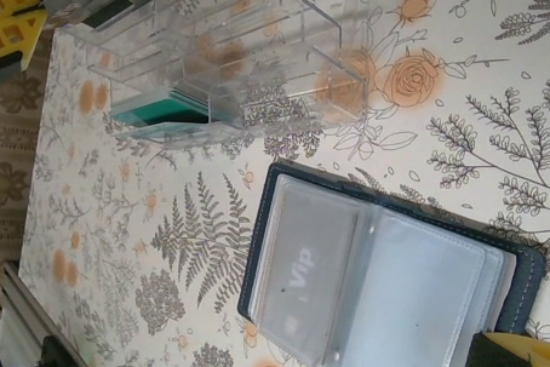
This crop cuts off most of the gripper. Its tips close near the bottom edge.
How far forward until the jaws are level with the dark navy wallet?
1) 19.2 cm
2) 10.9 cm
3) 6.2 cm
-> 2
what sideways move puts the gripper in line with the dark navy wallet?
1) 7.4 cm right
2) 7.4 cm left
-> 1
